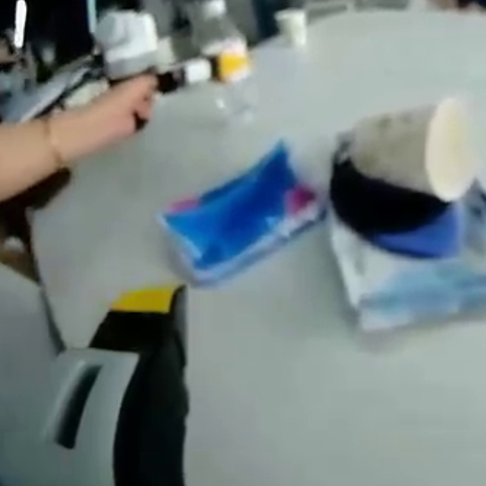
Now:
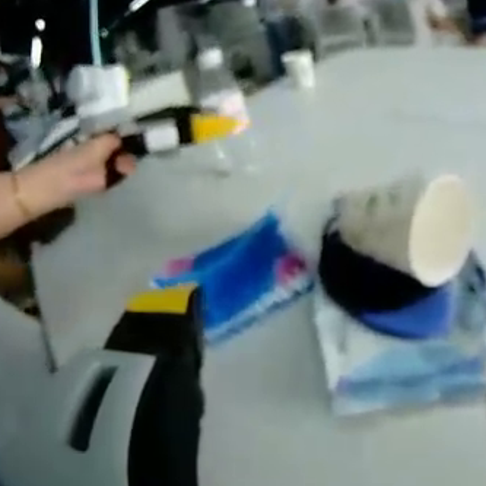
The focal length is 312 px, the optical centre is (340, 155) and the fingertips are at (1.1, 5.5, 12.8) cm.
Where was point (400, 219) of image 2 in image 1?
[414, 135]
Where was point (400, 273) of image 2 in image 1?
[412, 192]
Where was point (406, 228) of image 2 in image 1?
[421, 141]
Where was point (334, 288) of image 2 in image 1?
[347, 212]
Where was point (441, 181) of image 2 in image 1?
[450, 103]
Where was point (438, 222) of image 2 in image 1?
[449, 139]
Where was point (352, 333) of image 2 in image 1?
[368, 254]
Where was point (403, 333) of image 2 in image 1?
[417, 252]
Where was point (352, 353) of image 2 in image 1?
[369, 273]
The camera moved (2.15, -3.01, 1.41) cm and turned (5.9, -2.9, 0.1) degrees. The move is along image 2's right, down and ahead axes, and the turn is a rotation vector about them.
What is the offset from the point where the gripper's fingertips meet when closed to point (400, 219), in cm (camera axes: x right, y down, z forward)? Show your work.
Match in image 1: (414, 135)
Lens distortion: small
Without the rotation = (414, 135) rotated by (-5.9, 2.9, -0.1) degrees = (431, 167)
Shift in y = 167 - 219 = -52 px
Pixels from centre = 167 - 155 = 12 px
Depth = (focal length · move down - pixels from centre · move ahead) / shift = (312 · (-3.01) - 12 · 1.41) / (-52) = (-939.12 - 16.92) / (-52) = -956.04 / (-52) = 18.4 cm
Right of the camera = (x - centre x) · depth / focal length = (400 - 340) · 18.4 / 312 = 3.5 cm
Down from the camera = (y - centre y) · depth / focal length = (219 - 155) · 18.4 / 312 = 3.8 cm
From the fingertips = (right, down, depth) - fingertips = (3.5, 3.8, 18.4) - (1.1, 5.5, 12.8) = (2.4, -1.7, 5.6) cm
Between the fingers? no
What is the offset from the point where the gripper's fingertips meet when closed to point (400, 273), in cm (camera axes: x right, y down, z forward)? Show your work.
Match in image 1: (412, 192)
Lens distortion: too large to triangulate
Depth ≈ 21.1 cm
Right of the camera ≈ 4.3 cm
Down from the camera ≈ 8.6 cm
From the fingertips = (right, down, depth) - fingertips = (4.3, 8.6, 21.1) - (1.1, 5.5, 12.8) = (3.2, 3.1, 8.3) cm
Between the fingers? no
